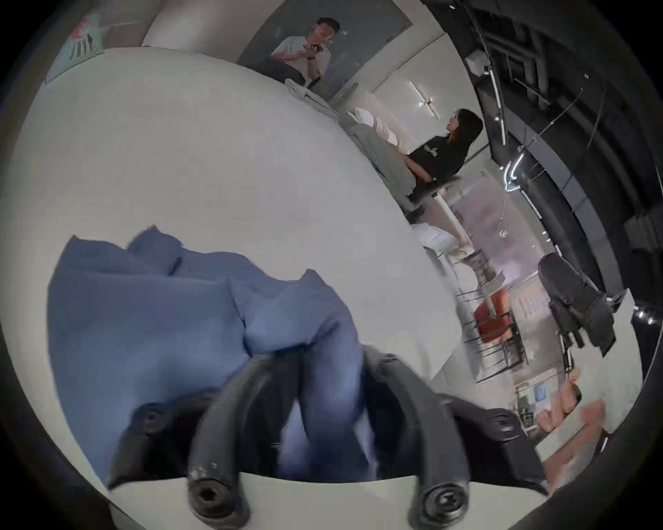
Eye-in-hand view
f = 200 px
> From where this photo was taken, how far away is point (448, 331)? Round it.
17 inches
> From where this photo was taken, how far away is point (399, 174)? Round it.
42 inches
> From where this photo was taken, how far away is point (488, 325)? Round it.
94 inches
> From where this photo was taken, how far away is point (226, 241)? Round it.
6 inches
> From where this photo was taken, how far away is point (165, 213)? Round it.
5 inches
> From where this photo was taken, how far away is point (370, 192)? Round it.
20 inches
